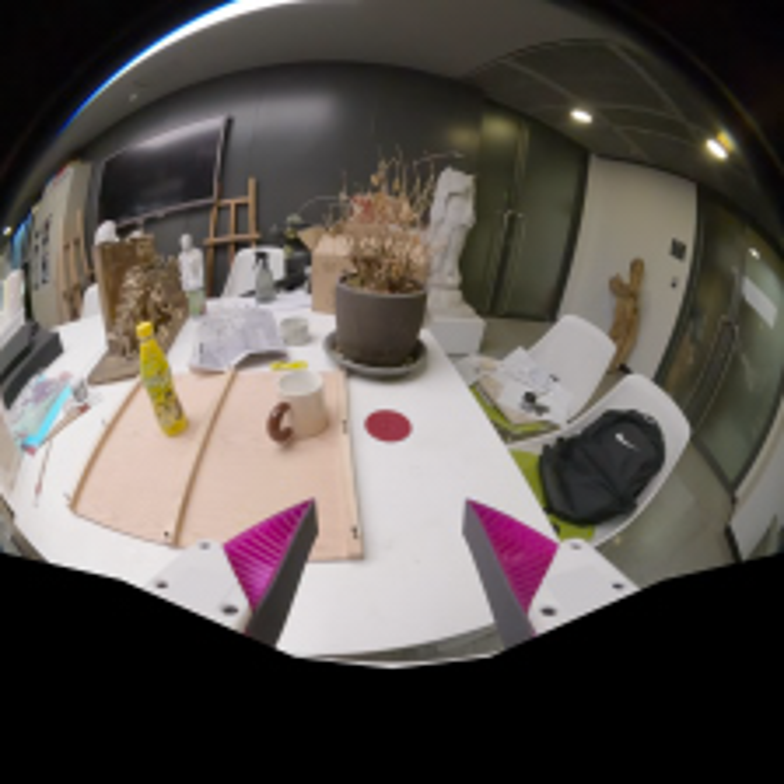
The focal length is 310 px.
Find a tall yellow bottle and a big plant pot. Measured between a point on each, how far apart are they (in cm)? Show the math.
Tall yellow bottle: at (159, 379), depth ≈ 41.7 cm
Big plant pot: at (379, 327), depth ≈ 66.9 cm
Difference across the image ≈ 39.8 cm
Depth difference = 66.9 − 41.7 = 25.2 cm
Straight-line distance = √(difference across the image² + depth difference²) = √(39.8² + 25.2²) = 47.1 cm
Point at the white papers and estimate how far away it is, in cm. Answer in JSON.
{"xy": [239, 337], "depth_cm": 81.9}
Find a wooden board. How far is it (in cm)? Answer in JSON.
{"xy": [194, 474], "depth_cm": 42.1}
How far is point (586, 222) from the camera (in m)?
2.915
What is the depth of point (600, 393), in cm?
243.8
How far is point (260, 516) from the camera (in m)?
0.393
